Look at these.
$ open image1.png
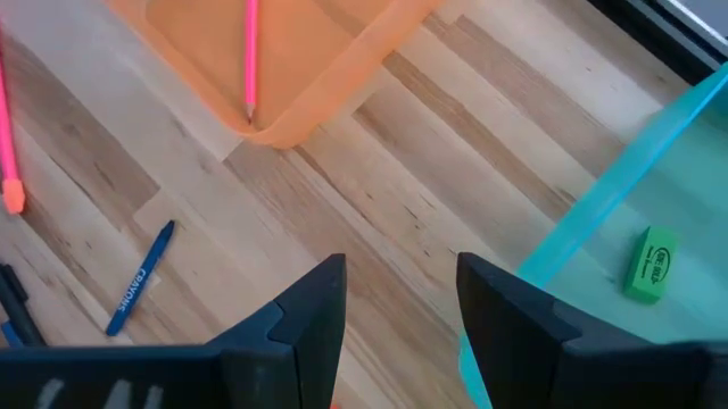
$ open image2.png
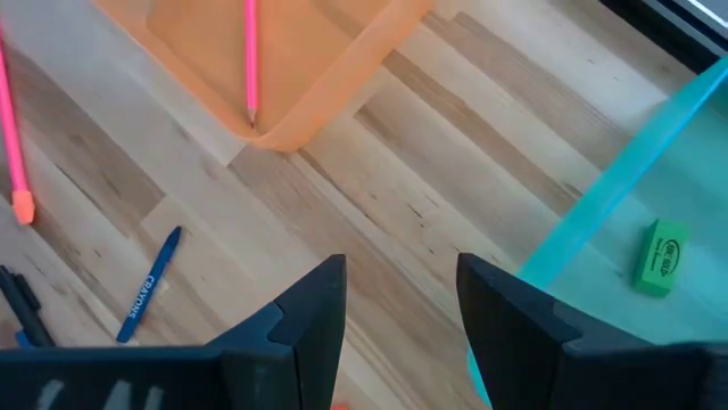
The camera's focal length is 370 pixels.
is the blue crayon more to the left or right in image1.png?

left

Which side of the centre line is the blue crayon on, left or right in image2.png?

left

